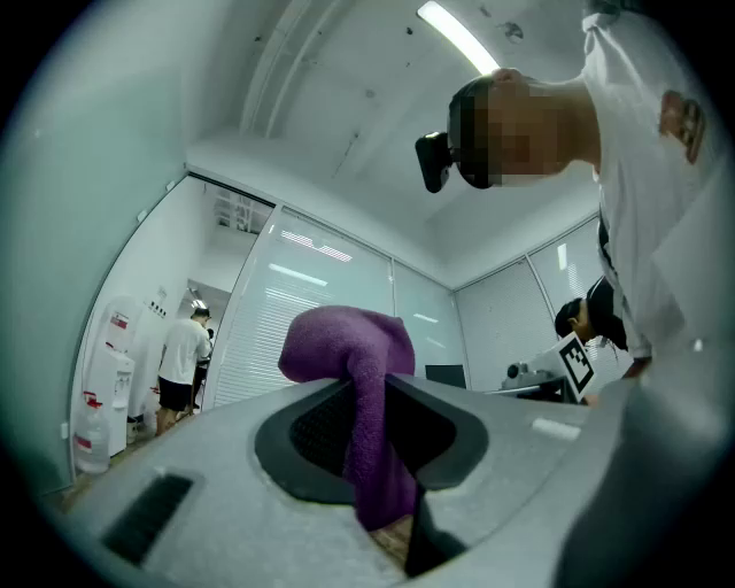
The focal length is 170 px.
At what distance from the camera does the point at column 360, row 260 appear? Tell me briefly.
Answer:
1.66 m.
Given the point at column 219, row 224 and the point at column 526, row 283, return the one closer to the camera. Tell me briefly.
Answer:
The point at column 526, row 283 is closer to the camera.
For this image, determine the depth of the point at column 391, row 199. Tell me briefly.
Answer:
Close to 2.59 m.
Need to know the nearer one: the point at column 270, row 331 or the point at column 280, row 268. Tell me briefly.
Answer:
The point at column 270, row 331, by the look of it.
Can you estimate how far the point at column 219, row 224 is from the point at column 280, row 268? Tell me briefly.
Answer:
About 2.72 m apart.
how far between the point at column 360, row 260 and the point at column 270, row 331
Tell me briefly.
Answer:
Best guess: 1.03 m.
